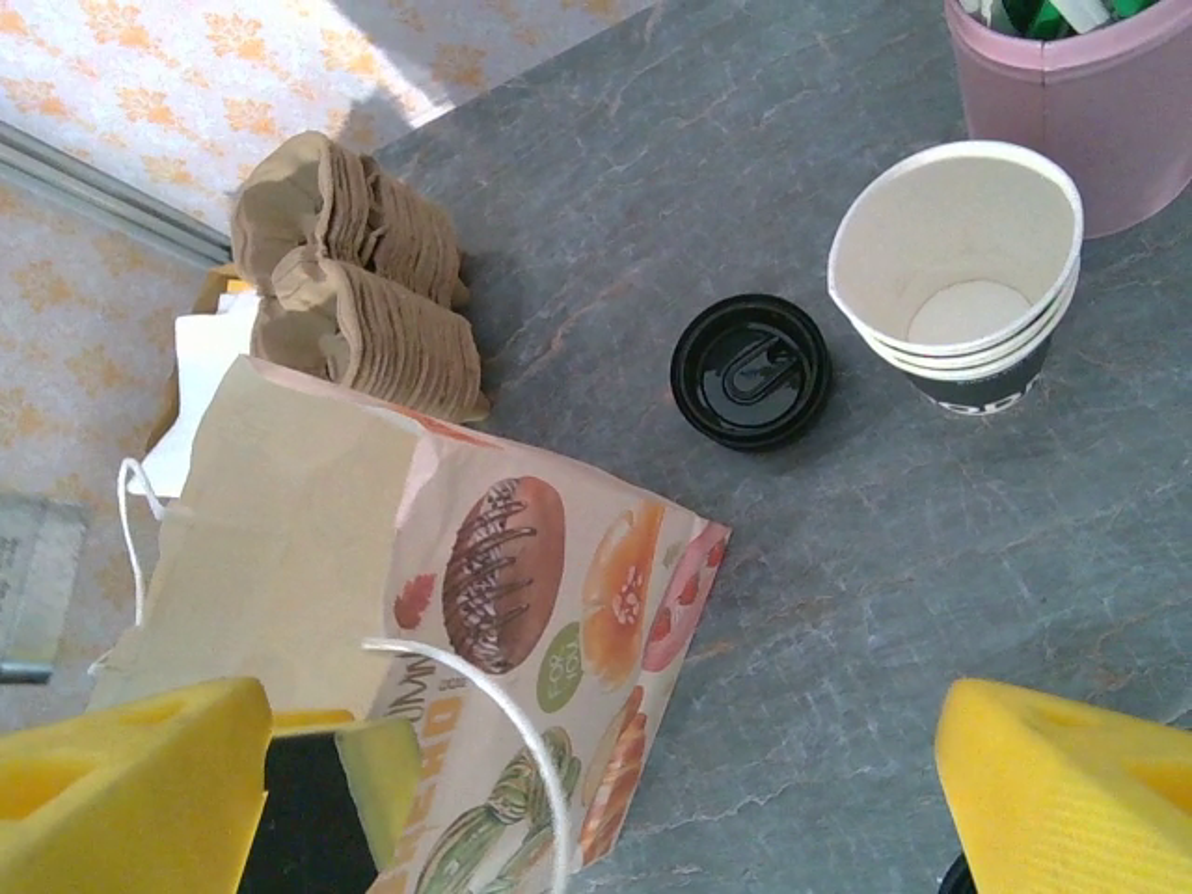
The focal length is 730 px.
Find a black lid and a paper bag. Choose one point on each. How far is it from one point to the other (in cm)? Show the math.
Black lid: at (751, 364), depth: about 43.3 cm
Paper bag: at (338, 520), depth: about 24.8 cm
Difference across the image: about 19.3 cm
Depth difference = 43.3 - 24.8 = 18.5 cm
Distance = sqrt(difference across the image^2 + depth difference^2) = sqrt(19.3^2 + 18.5^2) = 26.7 cm
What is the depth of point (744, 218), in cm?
50.0
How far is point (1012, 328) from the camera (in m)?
0.26
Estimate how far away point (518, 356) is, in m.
0.58
